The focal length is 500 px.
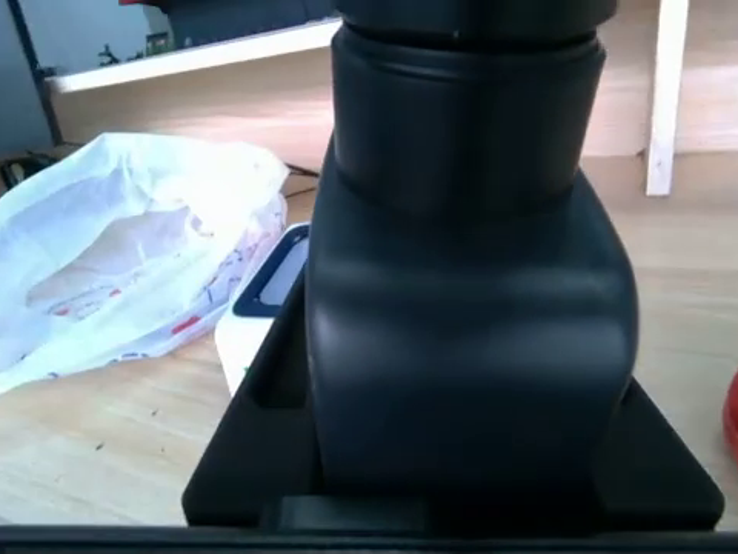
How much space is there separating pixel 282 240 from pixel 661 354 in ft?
0.763

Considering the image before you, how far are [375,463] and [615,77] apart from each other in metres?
0.517

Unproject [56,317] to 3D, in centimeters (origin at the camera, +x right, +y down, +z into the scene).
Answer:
(-27.1, 3.5, 45.2)

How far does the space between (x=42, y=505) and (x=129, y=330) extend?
11.8cm

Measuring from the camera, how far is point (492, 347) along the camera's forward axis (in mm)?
55

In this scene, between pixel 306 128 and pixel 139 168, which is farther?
pixel 306 128

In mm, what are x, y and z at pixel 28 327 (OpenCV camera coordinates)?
(-282, 42, 432)

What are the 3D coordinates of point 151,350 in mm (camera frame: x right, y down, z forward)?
(-150, 51, 360)

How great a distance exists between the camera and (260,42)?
1.662ft

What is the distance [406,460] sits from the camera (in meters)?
0.063

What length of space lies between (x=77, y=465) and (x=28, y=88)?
1.857ft

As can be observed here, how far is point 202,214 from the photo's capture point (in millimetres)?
556

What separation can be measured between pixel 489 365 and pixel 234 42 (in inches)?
21.67

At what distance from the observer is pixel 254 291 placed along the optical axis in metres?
0.294

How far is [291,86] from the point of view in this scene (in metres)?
0.630

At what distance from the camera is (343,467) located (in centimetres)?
6.5

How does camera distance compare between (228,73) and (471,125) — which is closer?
(471,125)

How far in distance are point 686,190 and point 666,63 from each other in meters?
0.103

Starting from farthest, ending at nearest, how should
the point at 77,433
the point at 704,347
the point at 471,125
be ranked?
the point at 77,433 > the point at 704,347 > the point at 471,125

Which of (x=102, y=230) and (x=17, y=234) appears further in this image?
(x=102, y=230)

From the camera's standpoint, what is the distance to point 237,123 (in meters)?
0.695

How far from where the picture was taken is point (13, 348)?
388mm

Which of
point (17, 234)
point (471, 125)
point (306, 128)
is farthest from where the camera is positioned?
point (306, 128)
